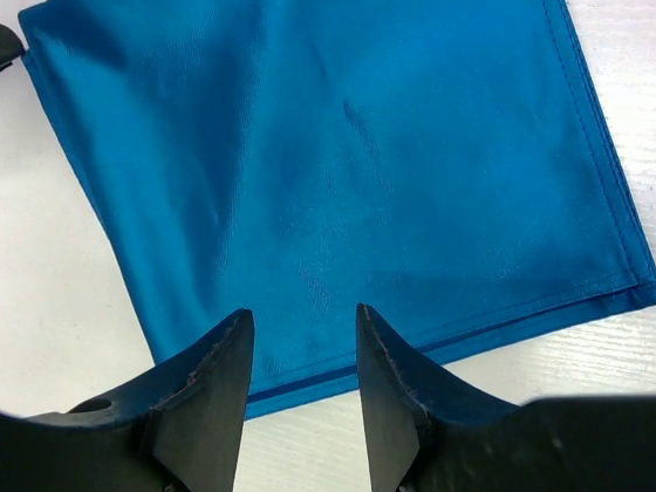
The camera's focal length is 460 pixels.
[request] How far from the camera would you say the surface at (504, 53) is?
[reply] 8 inches.
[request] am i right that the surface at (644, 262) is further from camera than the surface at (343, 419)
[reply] No.
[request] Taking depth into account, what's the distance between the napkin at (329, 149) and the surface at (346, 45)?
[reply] 2 inches.
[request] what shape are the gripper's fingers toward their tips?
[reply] tapered, narrowing to the tips
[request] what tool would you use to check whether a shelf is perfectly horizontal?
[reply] a spirit level
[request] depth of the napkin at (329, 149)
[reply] 9 inches.
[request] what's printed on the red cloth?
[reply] the cloth is blue, with no print visible
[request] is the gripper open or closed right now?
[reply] it's open
